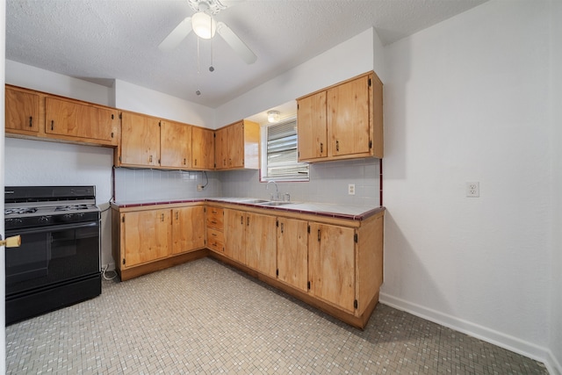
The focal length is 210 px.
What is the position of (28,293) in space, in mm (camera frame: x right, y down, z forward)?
(-2231, 939, 1843)

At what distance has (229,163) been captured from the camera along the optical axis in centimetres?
341

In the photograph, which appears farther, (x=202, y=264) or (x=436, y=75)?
(x=202, y=264)

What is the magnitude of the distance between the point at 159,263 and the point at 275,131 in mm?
2503

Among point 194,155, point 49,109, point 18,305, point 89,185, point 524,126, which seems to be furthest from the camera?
point 194,155

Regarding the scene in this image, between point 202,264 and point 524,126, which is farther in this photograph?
point 202,264

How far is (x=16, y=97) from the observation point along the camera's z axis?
6.81ft

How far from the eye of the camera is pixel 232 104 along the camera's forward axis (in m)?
3.54

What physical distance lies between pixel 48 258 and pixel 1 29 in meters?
2.07

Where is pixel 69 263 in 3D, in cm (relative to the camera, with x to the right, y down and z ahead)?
(-209, 75, 206)

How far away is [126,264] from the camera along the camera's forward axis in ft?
8.14

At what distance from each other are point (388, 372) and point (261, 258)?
4.58ft

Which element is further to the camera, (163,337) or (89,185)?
(89,185)

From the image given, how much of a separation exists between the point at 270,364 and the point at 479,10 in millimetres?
3064

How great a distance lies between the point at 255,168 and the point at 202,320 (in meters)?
2.10

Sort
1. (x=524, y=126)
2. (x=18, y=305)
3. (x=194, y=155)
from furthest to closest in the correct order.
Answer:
(x=194, y=155) > (x=18, y=305) > (x=524, y=126)

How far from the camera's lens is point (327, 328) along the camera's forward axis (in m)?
1.74

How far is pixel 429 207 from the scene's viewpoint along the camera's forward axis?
73.2 inches

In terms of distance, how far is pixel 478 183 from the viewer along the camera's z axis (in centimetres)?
165

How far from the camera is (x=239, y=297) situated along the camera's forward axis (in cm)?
217

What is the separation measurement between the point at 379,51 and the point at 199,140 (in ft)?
9.32

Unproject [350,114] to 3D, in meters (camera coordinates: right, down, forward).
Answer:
(0.66, -0.69, 1.96)

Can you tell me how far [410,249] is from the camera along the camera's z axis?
6.44ft
